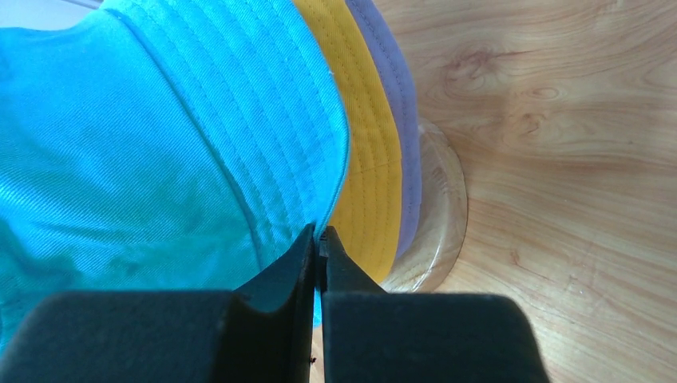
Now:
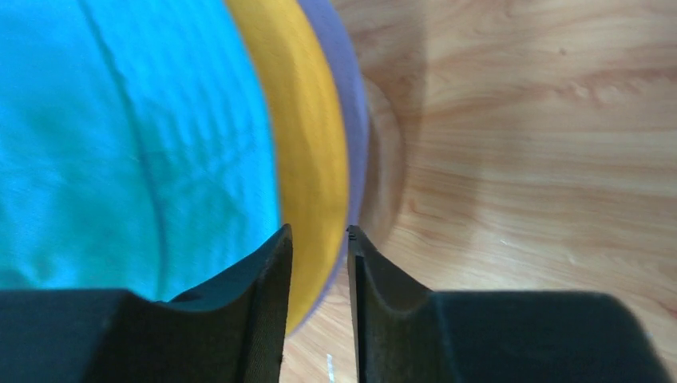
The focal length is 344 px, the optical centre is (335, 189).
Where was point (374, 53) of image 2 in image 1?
[495, 80]
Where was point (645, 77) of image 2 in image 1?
out of view
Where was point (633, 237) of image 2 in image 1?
out of view
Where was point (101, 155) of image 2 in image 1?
moved
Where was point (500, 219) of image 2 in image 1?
[639, 303]
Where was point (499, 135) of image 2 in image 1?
[656, 208]
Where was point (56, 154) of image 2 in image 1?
moved
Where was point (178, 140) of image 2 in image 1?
moved
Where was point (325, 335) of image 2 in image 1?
hidden
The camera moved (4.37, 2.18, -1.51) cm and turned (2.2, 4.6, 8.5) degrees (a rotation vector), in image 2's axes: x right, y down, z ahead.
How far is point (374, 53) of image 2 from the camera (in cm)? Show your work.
Match in image 1: (495, 80)
Lens distortion: small
Corrected for the turn = (495, 80) rotated by (-2.2, -4.6, -8.5) degrees = (445, 78)
Shift in x = 445 − 374 = 71 px
Pixels from centre = 445 − 335 = 110 px
Depth = (focal length × move right − pixels from centre × move ahead) / shift = (344 × 4.37 − 110 × (-1.51)) / 71 = (1503.28 − (-166.1)) / 71 = 1669.38 / 71 = 23.5 cm
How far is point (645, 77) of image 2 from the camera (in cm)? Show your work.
Match in image 1: out of view, so can't triangulate
Estimated depth ≈ 13.0 cm
